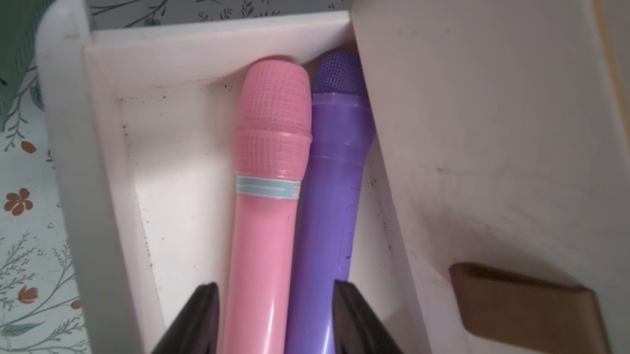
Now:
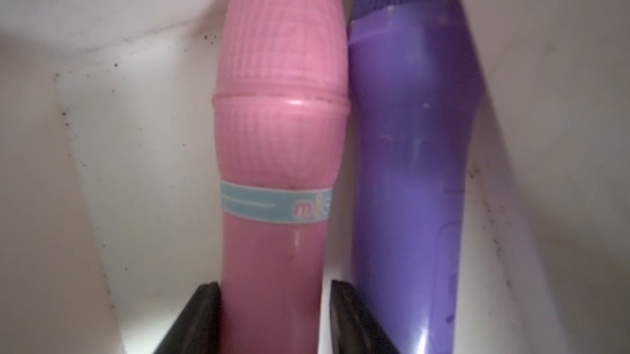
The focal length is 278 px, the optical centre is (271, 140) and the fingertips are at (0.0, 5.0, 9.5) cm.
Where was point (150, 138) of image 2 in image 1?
[185, 147]
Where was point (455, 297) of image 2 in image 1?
[352, 245]
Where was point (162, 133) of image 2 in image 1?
[193, 144]
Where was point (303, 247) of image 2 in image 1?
[286, 211]
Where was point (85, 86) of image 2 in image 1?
[141, 109]
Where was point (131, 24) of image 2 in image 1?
[189, 77]
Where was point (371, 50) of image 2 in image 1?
[322, 111]
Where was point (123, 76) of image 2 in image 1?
[169, 105]
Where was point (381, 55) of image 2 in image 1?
[327, 114]
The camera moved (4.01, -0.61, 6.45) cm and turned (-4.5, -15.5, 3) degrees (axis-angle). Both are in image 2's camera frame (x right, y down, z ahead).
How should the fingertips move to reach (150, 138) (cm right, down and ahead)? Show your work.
Same point in image 1: (185, 147)
Lens distortion: small
Corrected for the turn = (185, 147) rotated by (4.5, 15.5, -3) degrees = (263, 128)
Shift in x = 263 - 150 = 113 px
Pixels from centre = 263 - 271 = -8 px
Depth = (focal length · move right - pixels from centre · move ahead) / shift = (278 · 4.01 - (-8) · 6.45) / 113 = (1114.78 - (-51.6)) / 113 = 1166.38 / 113 = 10.3 cm
Right of the camera = (x - centre x) · depth / focal length = (150 - 271) · 10.3 / 278 = -4.5 cm
Down from the camera = (y - centre y) · depth / focal length = (138 - 140) · 10.3 / 278 = -0.1 cm
Offset = (right, down, depth) - fingertips = (-4.5, -0.1, 10.3) - (0.0, 5.0, 9.5) = (-4.5, -5.1, 0.8) cm
Would closing now pinch that exact spot? no
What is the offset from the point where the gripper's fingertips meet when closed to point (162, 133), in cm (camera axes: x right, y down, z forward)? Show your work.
Same point in image 1: (193, 144)
Lens distortion: small
Corrected for the turn = (193, 144) rotated by (4.5, 15.5, -3) degrees = (270, 124)
Shift in x = 270 - 162 = 108 px
Pixels from centre = 270 - 271 = -1 px
Depth = (focal length · move right - pixels from centre · move ahead) / shift = (278 · 4.01 - (-1) · 6.45) / 108 = (1114.78 - (-6.45)) / 108 = 1121.23 / 108 = 10.4 cm
Right of the camera = (x - centre x) · depth / focal length = (162 - 271) · 10.4 / 278 = -4.1 cm
Down from the camera = (y - centre y) · depth / focal length = (133 - 140) · 10.4 / 278 = -0.3 cm
Offset = (right, down, depth) - fingertips = (-4.1, -0.3, 10.4) - (0.0, 5.0, 9.5) = (-4.1, -5.3, 0.9) cm
Would closing now pinch that exact spot? no
